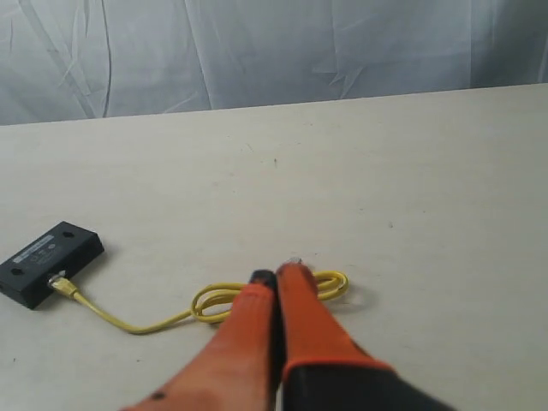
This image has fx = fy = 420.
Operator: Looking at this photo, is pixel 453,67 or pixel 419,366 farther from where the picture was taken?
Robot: Pixel 453,67 is the farther one.
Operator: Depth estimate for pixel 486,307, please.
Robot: Estimated at 313 mm.
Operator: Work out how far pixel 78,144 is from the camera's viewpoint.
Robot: Around 645 mm.
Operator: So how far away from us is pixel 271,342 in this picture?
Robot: Close to 88 mm.
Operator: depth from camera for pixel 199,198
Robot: Looks like 480 mm.
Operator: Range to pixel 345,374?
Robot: 68 mm from the camera.
